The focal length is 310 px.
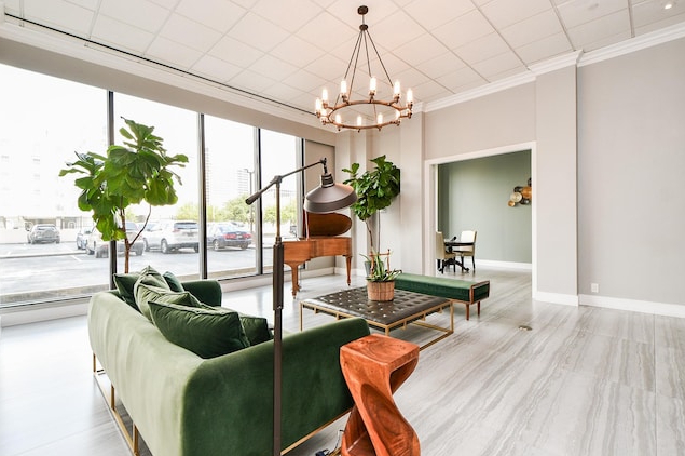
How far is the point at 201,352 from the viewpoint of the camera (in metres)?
1.29

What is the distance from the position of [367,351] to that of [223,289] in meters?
4.54

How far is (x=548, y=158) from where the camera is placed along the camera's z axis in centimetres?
457

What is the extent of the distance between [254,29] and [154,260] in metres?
3.57

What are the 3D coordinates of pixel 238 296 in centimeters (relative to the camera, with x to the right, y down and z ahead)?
(-167, 110, 501)

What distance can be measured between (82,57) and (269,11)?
257cm

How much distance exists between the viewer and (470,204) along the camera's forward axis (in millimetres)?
8722

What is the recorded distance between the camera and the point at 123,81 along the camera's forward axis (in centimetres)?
424

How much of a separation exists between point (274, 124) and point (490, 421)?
18.6 ft

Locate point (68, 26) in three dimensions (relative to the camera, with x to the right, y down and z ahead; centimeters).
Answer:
(-303, -222, 345)

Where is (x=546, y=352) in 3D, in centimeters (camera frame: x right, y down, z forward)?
(183, 112, 281)

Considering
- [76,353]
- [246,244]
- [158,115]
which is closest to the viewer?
[76,353]

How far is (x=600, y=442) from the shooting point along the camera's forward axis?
1674 millimetres

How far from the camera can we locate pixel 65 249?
4.11 m

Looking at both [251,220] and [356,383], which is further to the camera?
[251,220]

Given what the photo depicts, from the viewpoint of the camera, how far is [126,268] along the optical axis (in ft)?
10.5

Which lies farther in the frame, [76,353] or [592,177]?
[592,177]

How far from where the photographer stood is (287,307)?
4.42 metres

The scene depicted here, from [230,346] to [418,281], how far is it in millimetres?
3111

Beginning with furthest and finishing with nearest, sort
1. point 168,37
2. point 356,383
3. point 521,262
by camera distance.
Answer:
point 521,262 → point 168,37 → point 356,383

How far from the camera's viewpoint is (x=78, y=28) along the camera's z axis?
11.5 feet

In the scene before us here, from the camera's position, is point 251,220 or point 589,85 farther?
point 251,220

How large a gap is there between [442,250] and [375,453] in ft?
19.2
